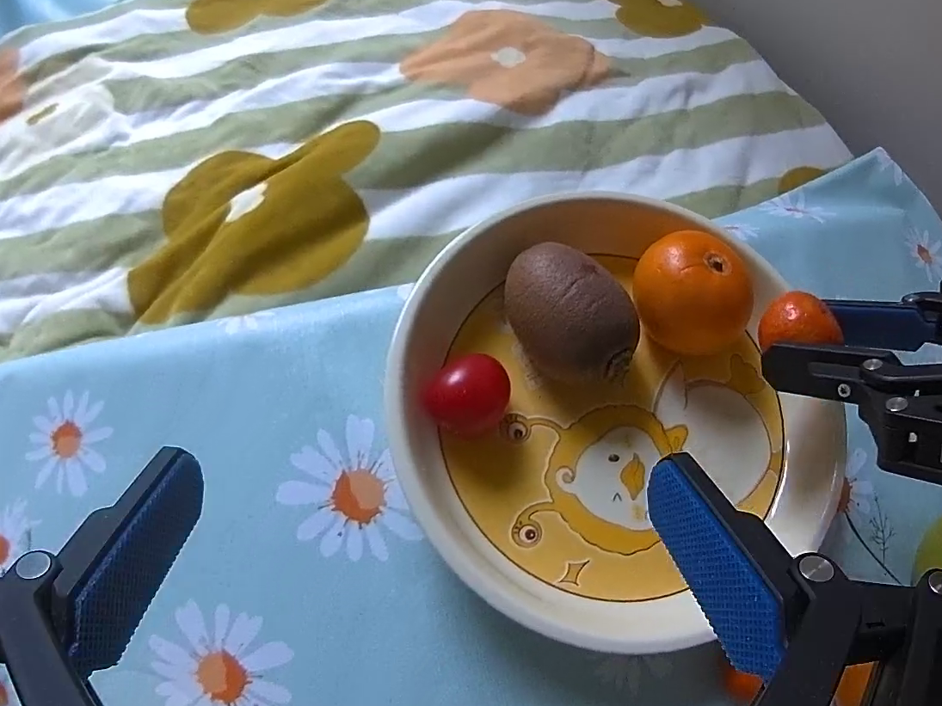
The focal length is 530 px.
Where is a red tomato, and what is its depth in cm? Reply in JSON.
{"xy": [467, 398], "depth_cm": 19.0}
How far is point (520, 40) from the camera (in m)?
0.69
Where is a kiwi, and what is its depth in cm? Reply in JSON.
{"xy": [572, 316], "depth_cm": 19.7}
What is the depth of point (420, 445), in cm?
18.4
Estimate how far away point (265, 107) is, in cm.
61.4
